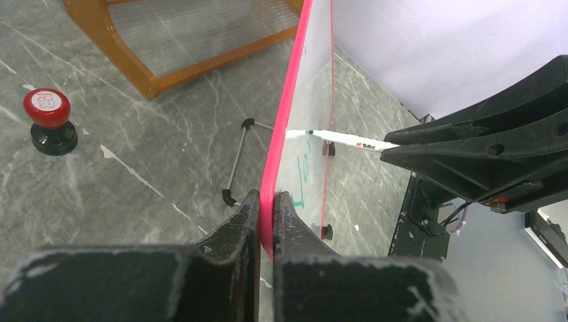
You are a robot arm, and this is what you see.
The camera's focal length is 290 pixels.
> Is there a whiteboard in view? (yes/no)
Yes
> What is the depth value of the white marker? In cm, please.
23.7cm
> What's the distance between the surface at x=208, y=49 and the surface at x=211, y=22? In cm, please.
8.0cm
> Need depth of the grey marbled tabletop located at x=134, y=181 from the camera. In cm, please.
35.4cm
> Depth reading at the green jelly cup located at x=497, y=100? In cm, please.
Not in view
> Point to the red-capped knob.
x=47, y=111
